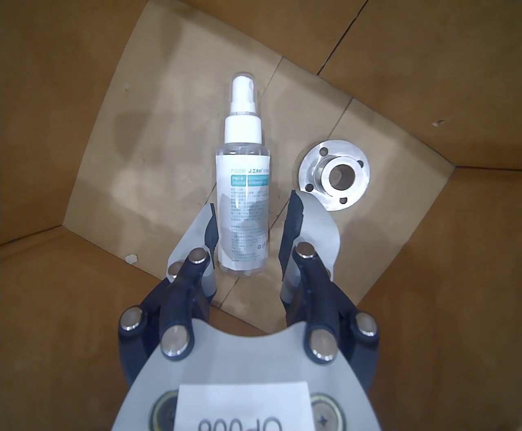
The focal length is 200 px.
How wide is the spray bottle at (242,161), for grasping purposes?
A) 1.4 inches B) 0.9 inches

A)

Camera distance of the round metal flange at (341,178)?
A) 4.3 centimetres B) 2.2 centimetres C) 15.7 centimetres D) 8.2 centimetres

C)

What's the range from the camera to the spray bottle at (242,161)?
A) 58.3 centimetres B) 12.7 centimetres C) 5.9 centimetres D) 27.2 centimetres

B)

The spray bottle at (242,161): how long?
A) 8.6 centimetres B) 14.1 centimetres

B)

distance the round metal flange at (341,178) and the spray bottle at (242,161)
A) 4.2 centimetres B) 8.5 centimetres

B)

